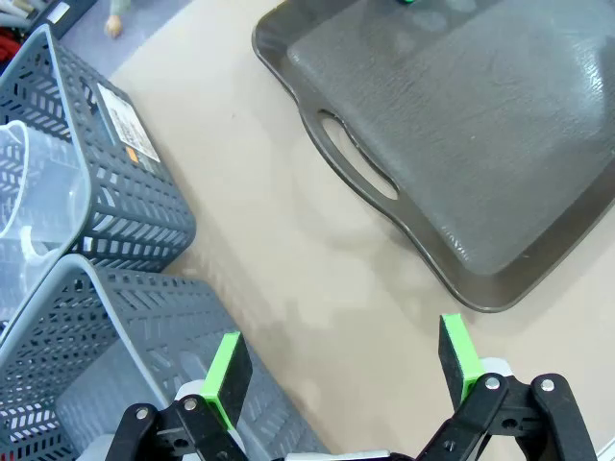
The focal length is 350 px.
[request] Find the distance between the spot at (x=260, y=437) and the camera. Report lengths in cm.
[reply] 17.8
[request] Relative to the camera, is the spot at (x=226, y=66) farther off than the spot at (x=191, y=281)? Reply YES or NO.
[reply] YES
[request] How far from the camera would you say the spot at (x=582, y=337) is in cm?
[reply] 19.9
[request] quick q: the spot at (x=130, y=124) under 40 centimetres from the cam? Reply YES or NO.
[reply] YES
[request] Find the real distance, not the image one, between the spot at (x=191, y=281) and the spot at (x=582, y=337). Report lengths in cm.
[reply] 30.3
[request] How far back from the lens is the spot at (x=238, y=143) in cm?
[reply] 27.6
